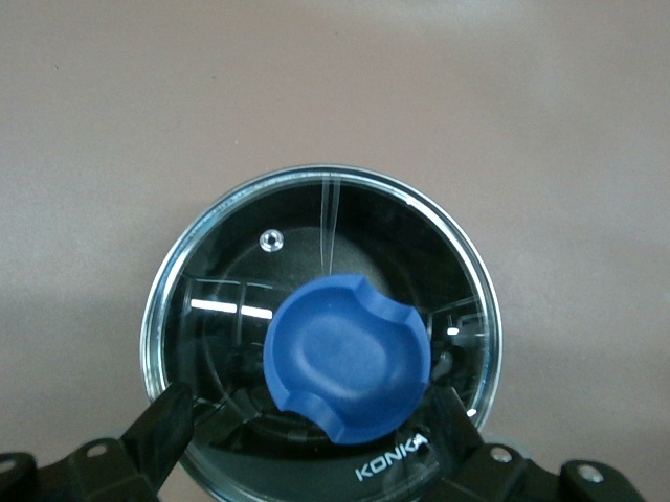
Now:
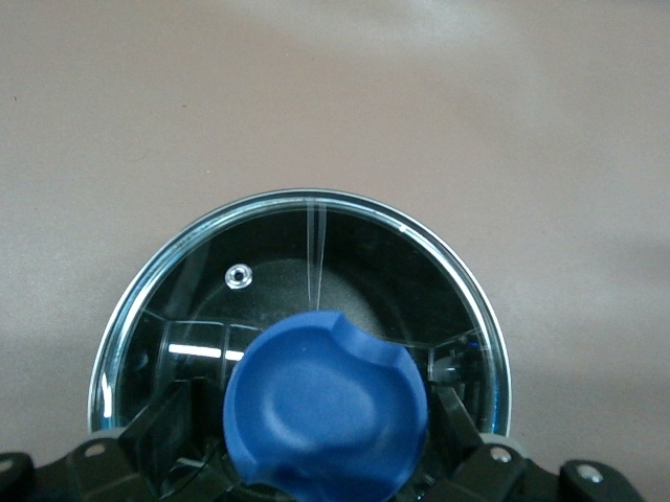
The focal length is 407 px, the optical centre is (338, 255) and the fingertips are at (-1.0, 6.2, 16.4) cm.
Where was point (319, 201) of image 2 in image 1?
[344, 176]
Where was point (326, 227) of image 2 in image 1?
[342, 199]
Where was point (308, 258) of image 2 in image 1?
[322, 226]
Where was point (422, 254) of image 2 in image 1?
[432, 229]
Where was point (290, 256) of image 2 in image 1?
[311, 225]
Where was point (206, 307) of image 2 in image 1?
[235, 269]
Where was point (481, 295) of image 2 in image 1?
[482, 268]
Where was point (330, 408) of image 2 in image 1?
[349, 354]
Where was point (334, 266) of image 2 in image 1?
[353, 235]
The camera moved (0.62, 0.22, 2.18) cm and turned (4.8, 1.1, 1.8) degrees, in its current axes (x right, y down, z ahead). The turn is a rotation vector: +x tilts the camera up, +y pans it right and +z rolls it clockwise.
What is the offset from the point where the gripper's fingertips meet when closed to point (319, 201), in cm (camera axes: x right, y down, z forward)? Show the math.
Match in image 1: (344, 176)
Lens distortion: small
With the camera's turn undone = (344, 176) rotated by (-4.8, -1.1, -1.8) degrees = (334, 211)
Parallax in x = 334 − 319 = 15 px
Pixels from centre = 334 − 338 = -4 px
Depth = (focal length × move right − pixels from centre × move ahead) ÷ parallax = (407 × 0.62 − (-4) × 2.18) ÷ 15 = (252.34 − (-8.72)) ÷ 15 = 261.06 ÷ 15 = 17.4 cm
Right of the camera = (x − centre x) × depth ÷ focal length = (319 − 338) × 17.4 ÷ 407 = -0.8 cm
Down from the camera = (y − centre y) × depth ÷ focal length = (201 − 255) × 17.4 ÷ 407 = -2.3 cm
From the fingertips = (right, down, depth) − fingertips = (-0.8, -2.3, 17.4) − (-1.0, 6.2, 16.4) = (0.2, -8.5, 1.0) cm
Between the fingers? no
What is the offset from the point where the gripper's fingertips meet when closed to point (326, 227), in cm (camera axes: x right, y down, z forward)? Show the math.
Match in image 1: (342, 199)
Lens distortion: small
With the camera's turn undone = (342, 199) rotated by (-4.8, -1.1, -1.8) degrees = (333, 233)
Parallax in x = 333 − 326 = 7 px, too small to triangulate
Estimated depth ≈ 19.9 cm
Right of the camera = (x − centre x) × depth ÷ focal length = (326 − 338) × 19.9 ÷ 407 = -0.6 cm
Down from the camera = (y − centre y) × depth ÷ focal length = (227 − 255) × 19.9 ÷ 407 = -1.4 cm
From the fingertips = (right, down, depth) − fingertips = (-0.6, -1.4, 19.9) − (-1.0, 6.2, 16.4) = (0.4, -7.6, 3.5) cm
Between the fingers? no
